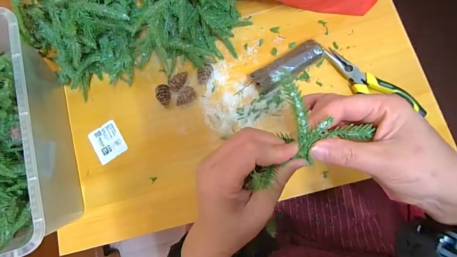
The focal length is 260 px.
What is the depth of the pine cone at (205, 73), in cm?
40.6
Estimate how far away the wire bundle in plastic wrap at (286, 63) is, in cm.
39.4
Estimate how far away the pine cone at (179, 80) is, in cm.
41.3
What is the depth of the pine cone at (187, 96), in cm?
40.3
